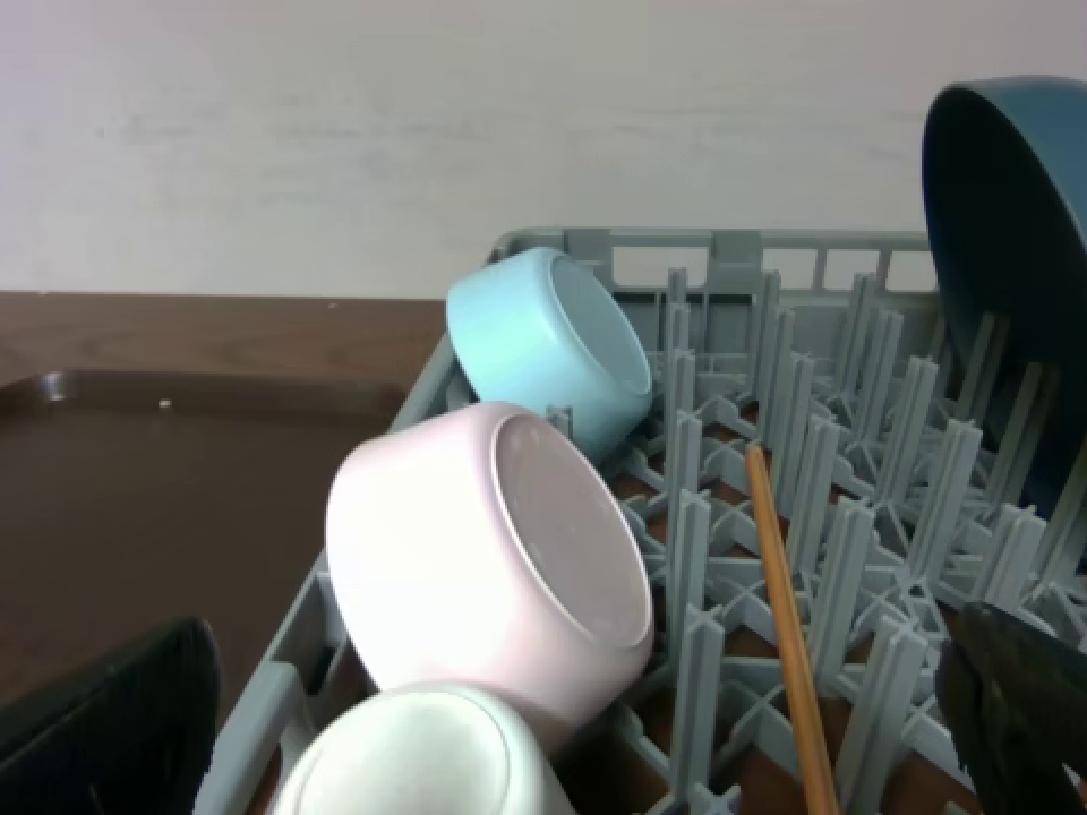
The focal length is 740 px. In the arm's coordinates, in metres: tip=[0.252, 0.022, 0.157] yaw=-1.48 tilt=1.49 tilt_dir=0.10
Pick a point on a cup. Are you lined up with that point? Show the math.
Cup: pixel (417, 759)
Going straight down, the gripper lands: below the picture
Error right in the picture ~ -0.035 m
Error up in the picture ~ 0.034 m
Picture right, in the arm's axes = (cos(yaw), sin(yaw)) = (cos(-1.48), sin(-1.48)) = (0.091, -0.996)
Picture up, in the arm's axes = (-sin(yaw), cos(yaw)) = (0.996, 0.091)
Move = error right * picture right + error up * picture up = -0.035 * (0.091, -0.996) + 0.034 * (0.996, 0.091) = (0.031, 0.038) m
Target = tip + move = (0.252, 0.022) + (0.031, 0.038) = (0.283, 0.060) m
Distance to move = sqrt(0.031**2 + 0.038**2) = 0.049 m
Lined up (within 0.02 m)? 0.049 >= 0.02, so no
